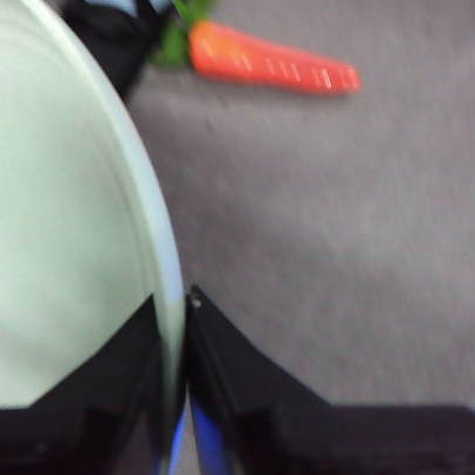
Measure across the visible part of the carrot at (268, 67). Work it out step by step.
Physical size ≈ 13.3 cm
Opposite edges: (189, 43), (348, 92)
Size in pixels = √((348 - 189)² + (92 - 43)²) = 166 px
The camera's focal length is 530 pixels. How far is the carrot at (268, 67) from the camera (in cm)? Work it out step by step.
Distance from the camera = focal length × physical size / size in pixels = 530 × 13.3 / 166 = 42.5 cm
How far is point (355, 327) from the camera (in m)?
0.361
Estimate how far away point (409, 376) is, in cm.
34.1
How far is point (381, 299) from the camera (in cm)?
35.9
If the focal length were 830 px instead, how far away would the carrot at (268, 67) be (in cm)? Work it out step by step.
Distance from the camera = focal length × physical size / size in pixels = 830 × 13.3 / 166 = 66.5 cm
